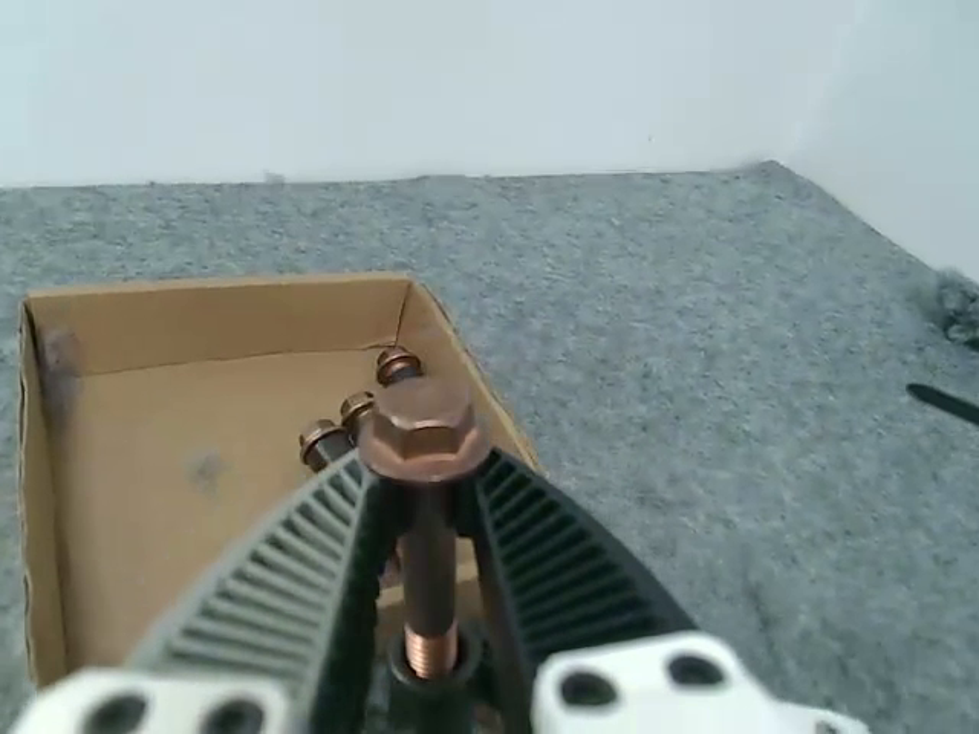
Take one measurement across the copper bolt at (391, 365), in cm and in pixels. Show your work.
Physical span ≈ 1.9 cm
Endpoints: (377, 370), (418, 357)
Span in pixels = √((418 − 377)² + (370 − 357)²) = 43 px
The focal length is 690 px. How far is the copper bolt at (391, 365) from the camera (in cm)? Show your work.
Depth = focal length × physical span / span in pixels = 690 × 1.9 / 43 = 30.5 cm
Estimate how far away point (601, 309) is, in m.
0.410
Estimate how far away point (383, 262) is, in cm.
38.9
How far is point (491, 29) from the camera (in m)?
0.406
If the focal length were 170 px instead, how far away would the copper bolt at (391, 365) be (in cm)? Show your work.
Depth = focal length × physical span / span in pixels = 170 × 1.9 / 43 = 7.5 cm
